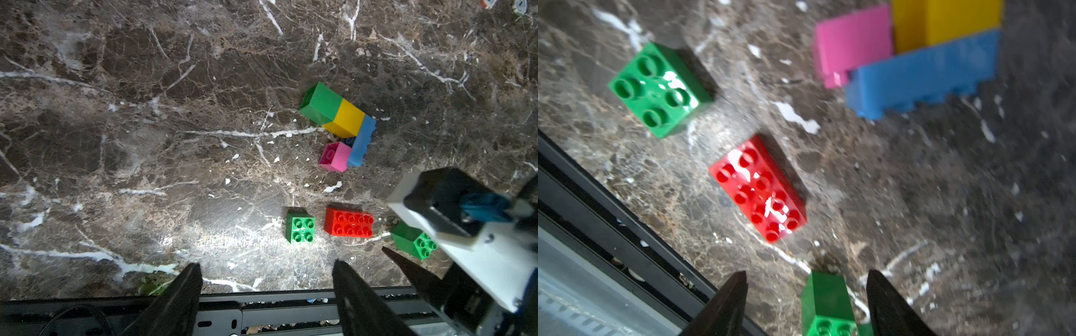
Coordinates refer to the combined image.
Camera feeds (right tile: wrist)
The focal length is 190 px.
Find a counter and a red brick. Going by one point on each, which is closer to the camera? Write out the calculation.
Counter: pixel (946, 203), depth ≈ 15.1 cm
Red brick: pixel (757, 188), depth ≈ 11.3 cm
Comparison: 11.3 < 15.1
Closer: red brick
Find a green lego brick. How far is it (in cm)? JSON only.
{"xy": [824, 299], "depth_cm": 14.6}
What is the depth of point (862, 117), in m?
0.124
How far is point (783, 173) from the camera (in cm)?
13.5
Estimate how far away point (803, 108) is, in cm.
12.0
